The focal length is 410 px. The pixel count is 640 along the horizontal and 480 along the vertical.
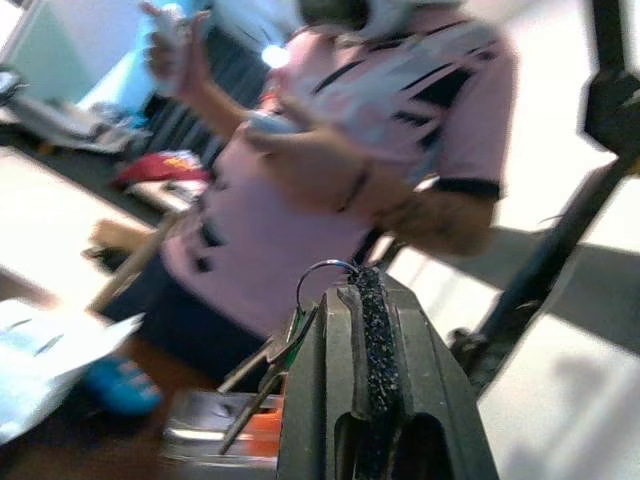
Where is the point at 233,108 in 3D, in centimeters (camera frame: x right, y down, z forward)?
(-12.7, -18.6, 60.0)

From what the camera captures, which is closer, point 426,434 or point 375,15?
point 426,434

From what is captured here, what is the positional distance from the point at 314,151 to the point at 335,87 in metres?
0.195

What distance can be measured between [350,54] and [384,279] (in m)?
0.579

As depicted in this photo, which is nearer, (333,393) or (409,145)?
(333,393)

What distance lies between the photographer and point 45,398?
283 millimetres

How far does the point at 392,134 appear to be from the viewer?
544 mm

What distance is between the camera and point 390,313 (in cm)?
8.1

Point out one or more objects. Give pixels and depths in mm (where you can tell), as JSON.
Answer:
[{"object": "person", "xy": [330, 151], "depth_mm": 441}, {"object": "keys", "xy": [290, 346]}]

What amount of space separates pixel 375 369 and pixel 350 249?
469 millimetres

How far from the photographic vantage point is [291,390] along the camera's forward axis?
0.070m

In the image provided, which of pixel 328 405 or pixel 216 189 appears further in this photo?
pixel 216 189

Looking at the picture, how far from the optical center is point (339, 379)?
0.070 meters

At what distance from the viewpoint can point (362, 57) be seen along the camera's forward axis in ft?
1.917

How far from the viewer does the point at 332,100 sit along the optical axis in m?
0.576

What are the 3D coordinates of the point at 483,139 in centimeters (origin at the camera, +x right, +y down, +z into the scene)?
(21.8, -12.4, 53.2)

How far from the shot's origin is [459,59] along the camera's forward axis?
535mm

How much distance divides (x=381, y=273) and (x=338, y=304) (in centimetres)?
1.5
